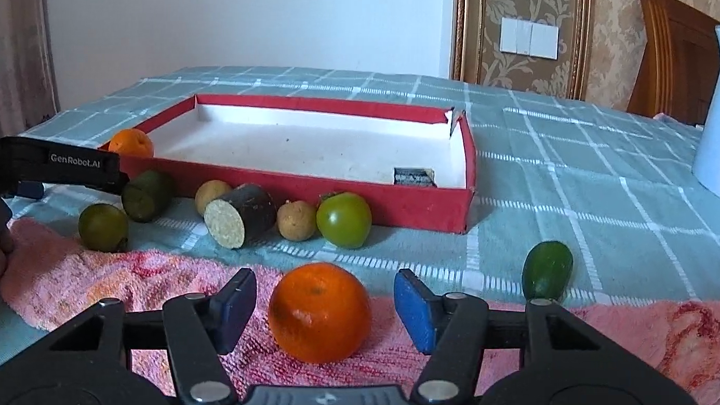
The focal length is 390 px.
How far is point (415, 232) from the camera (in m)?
0.258
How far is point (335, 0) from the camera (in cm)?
92.1
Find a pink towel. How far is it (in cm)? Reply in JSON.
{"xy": [53, 279], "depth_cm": 18.0}
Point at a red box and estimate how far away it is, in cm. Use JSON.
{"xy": [301, 148], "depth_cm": 38.0}
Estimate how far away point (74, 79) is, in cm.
101.8
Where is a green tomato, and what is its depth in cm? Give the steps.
Pixel: (344, 216)
Edges: (316, 220), (371, 220)
Size in the image = 371 − 316 = 55 px
Physical size ≈ 3.3 cm
Depth = focal length × physical size / size in the image = 390 × 3.3 / 55 = 23.4 cm
